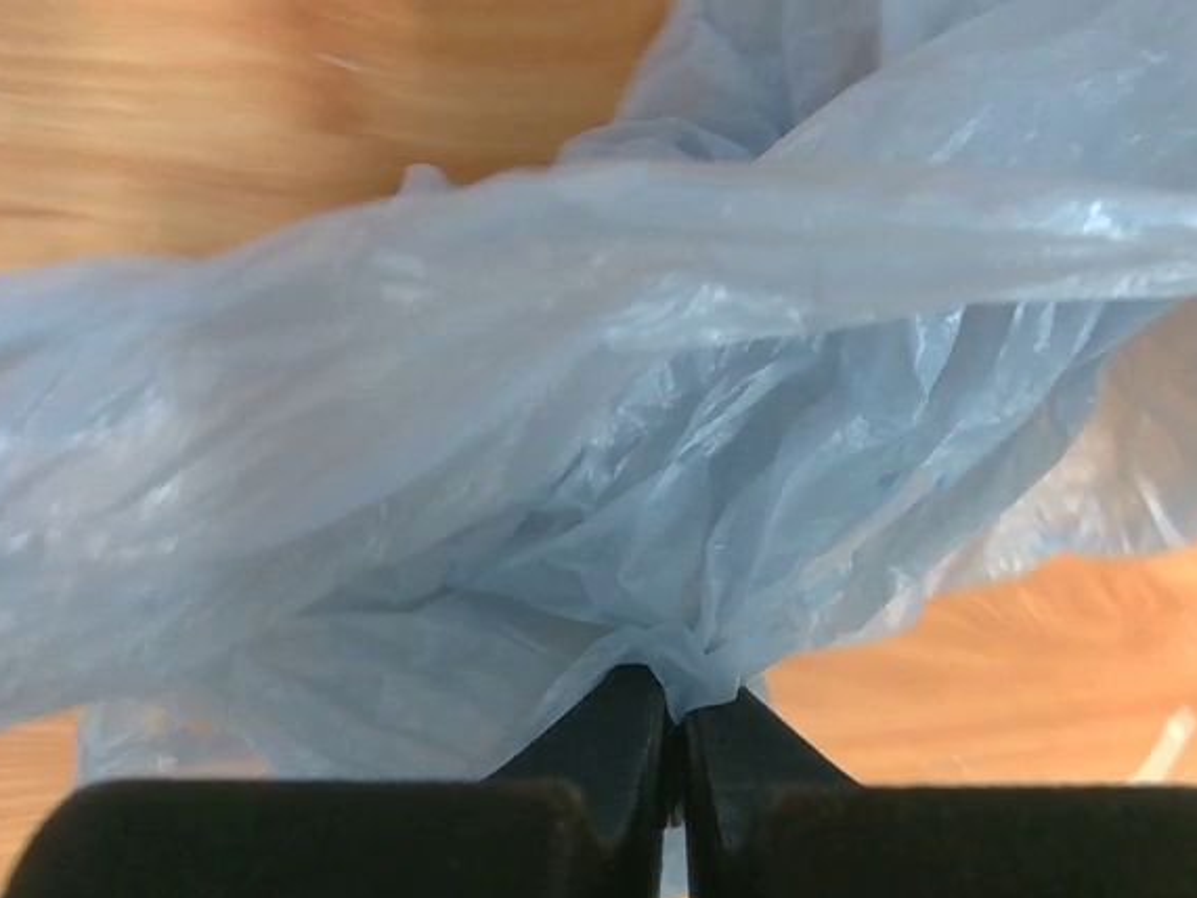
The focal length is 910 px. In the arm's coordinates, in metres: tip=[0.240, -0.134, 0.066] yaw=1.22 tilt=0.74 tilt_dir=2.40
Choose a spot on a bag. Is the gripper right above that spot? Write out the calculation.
Bag: pixel (988, 284)
Going straight down, the gripper lands at: (595, 546)
Offset right in the image ≈ 0.042 m
Offset up in the image ≈ 0.056 m
Image right, in the arm's axes = (cos(yaw), sin(yaw)) = (cos(1.22), sin(1.22)) = (0.344, 0.939)
Image up, in the arm's axes = (-sin(yaw), cos(yaw)) = (-0.939, 0.344)
Move = offset right * image right + offset up * image up = 0.042 * (0.344, 0.939) + 0.056 * (-0.939, 0.344) = (-0.038, 0.059) m
Target = tip + move = (0.240, -0.134) + (-0.038, 0.059) = (0.202, -0.075) m
Length of the move = sqrt((-0.038)^2 + 0.059^2) = 0.070 m
Lined up (within 0.02 m)? 0.070 >= 0.02, so no
